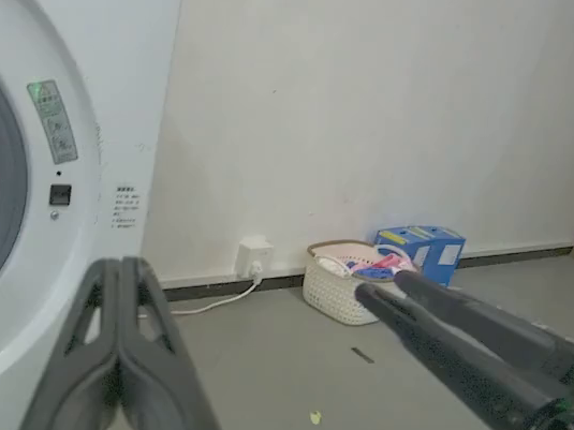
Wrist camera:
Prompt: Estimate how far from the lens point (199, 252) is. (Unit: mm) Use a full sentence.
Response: The range from the camera to point (199, 252) is 1342 mm.

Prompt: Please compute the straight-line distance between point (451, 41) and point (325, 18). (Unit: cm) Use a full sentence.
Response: The real-world distance between point (451, 41) and point (325, 18) is approximately 46.7 cm.

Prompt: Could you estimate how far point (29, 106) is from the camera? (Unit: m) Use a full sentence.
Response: Measured from the camera, point (29, 106) is 0.439 m away.

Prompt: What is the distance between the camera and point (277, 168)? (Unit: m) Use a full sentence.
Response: Point (277, 168) is at a depth of 1.411 m.

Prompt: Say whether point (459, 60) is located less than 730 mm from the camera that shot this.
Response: No

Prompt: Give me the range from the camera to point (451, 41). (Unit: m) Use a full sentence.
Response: The camera is separated from point (451, 41) by 1.632 m.

